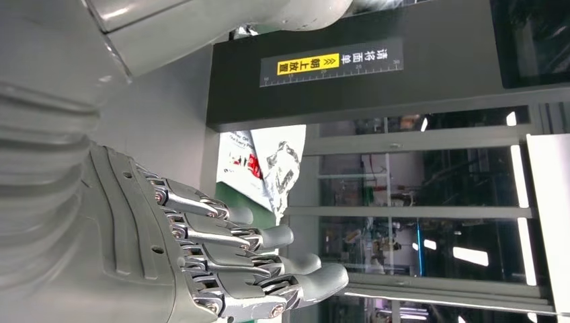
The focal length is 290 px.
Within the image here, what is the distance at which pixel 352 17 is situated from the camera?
0.39 m

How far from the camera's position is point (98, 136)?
0.899ft
